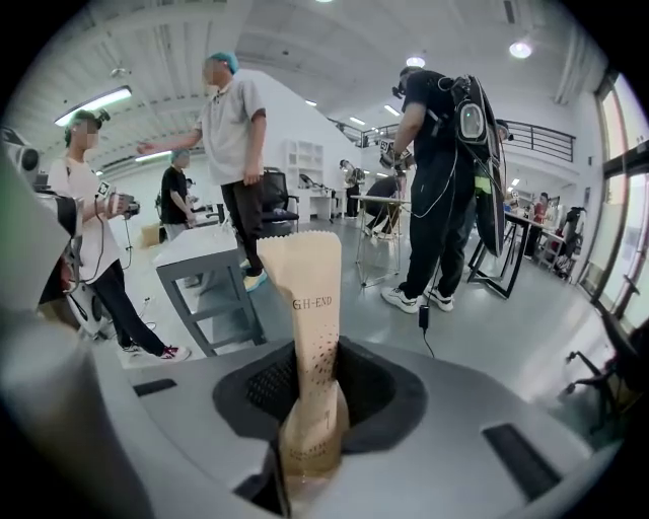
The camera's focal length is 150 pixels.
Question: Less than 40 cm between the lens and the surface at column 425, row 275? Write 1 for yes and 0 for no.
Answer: 0

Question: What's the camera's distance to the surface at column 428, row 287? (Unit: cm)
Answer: 109.5 cm from the camera.

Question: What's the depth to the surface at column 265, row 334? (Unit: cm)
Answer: Looks like 78.3 cm.

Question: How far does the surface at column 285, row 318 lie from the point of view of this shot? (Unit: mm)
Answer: Around 891 mm.

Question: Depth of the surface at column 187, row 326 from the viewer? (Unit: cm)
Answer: It's 63.1 cm away.

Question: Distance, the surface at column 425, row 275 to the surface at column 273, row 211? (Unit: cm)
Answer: It comes to 186.1 cm.

